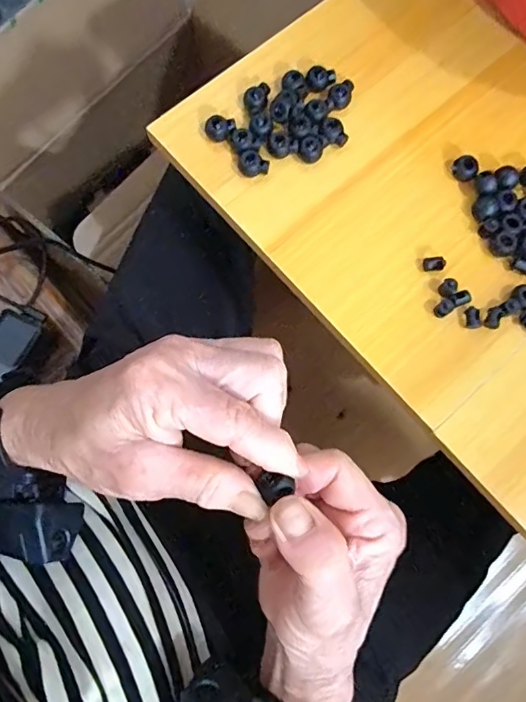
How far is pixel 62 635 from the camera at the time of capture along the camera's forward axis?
0.799 ft

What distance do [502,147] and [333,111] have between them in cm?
12.9

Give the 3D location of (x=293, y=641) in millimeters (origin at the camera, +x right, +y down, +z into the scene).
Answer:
(14, 131, 221)

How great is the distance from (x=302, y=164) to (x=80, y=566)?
296 mm

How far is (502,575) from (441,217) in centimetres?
66.9

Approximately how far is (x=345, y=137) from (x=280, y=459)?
25.5 cm

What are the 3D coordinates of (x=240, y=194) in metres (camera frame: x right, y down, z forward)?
(-0.016, -0.113, 0.352)

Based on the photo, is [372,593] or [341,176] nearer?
[372,593]

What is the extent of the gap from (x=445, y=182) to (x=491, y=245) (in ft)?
0.19

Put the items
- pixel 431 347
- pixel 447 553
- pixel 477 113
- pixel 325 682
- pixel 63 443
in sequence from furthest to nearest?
1. pixel 447 553
2. pixel 477 113
3. pixel 431 347
4. pixel 325 682
5. pixel 63 443

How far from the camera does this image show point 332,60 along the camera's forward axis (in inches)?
15.00

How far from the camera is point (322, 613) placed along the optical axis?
0.666 feet

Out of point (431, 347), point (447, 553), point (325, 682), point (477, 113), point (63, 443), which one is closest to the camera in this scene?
point (63, 443)

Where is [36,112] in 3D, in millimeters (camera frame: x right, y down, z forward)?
(-301, -317, 649)

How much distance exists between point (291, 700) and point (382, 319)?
0.22m

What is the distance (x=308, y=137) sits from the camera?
13.89 inches

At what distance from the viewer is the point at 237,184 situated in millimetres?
353

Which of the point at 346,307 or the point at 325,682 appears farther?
the point at 346,307

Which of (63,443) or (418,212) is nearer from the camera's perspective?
(63,443)

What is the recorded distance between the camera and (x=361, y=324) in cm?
32.9

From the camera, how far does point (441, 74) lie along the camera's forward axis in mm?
380

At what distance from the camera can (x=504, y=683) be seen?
0.74 metres

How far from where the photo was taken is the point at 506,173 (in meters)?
0.35
